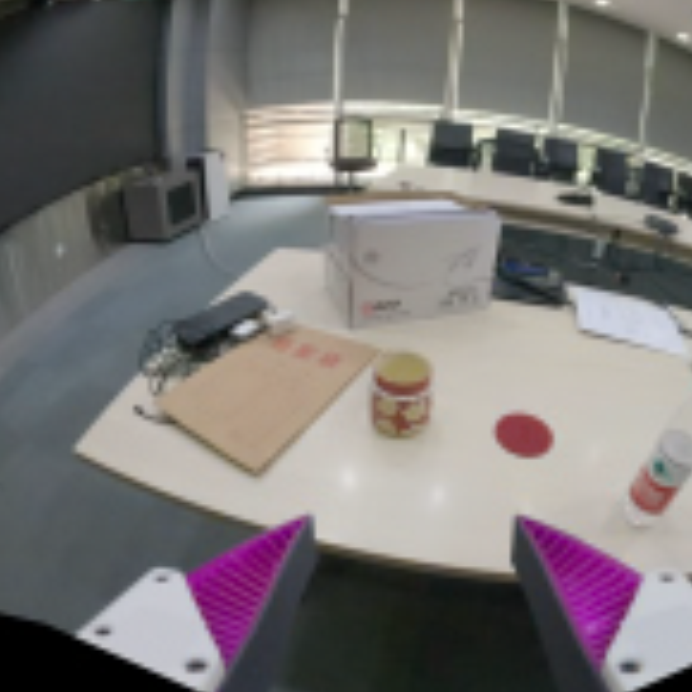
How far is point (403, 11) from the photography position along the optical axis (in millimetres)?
3694

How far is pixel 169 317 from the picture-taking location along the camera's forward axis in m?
2.39

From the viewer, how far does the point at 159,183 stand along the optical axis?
3.28 m

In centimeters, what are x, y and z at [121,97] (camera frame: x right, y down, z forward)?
(-224.9, -232.0, 292.4)

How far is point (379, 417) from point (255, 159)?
513.1 cm

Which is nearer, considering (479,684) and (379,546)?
(379,546)

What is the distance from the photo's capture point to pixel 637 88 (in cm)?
354.6

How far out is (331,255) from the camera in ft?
2.86

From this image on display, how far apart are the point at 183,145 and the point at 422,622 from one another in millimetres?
4540

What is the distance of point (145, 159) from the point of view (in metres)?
3.54

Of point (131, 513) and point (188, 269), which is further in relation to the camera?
point (188, 269)

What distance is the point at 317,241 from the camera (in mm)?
3396

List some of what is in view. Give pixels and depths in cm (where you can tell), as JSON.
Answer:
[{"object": "wooden board", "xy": [260, 398], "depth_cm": 65.1}, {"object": "tabletop", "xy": [503, 479], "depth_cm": 49.8}, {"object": "small jar", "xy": [398, 398], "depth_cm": 53.8}, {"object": "clear bottle", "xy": [675, 455]}, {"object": "white box", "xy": [412, 264], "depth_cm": 77.1}]

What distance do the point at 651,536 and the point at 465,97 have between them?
5.09m

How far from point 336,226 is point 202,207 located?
12.330 ft

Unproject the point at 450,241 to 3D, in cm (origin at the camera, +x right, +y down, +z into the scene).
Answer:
(19.5, -20.2, 76.1)

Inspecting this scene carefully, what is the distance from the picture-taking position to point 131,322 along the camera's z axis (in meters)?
2.39

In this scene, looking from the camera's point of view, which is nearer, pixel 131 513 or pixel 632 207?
pixel 131 513
